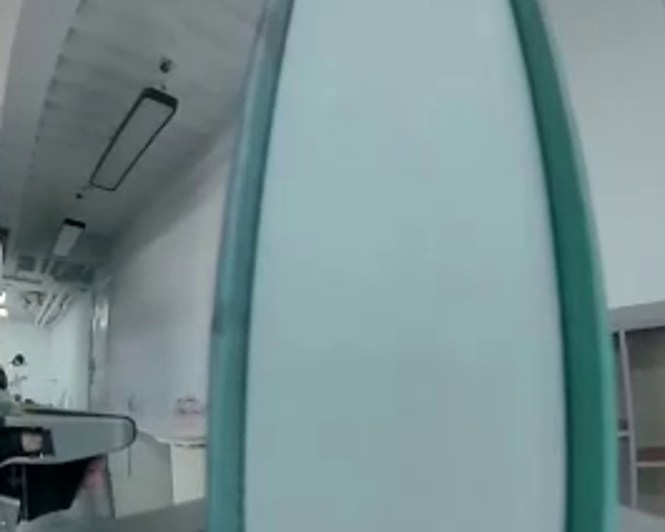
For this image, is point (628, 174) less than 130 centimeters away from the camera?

yes

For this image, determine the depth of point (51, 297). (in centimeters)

around 475.9 centimeters

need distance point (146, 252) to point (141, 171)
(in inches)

around 26.4 inches

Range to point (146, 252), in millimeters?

around 3185 millimeters

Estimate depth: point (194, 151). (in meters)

around 2.778 meters

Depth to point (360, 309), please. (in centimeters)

around 6.1 centimeters

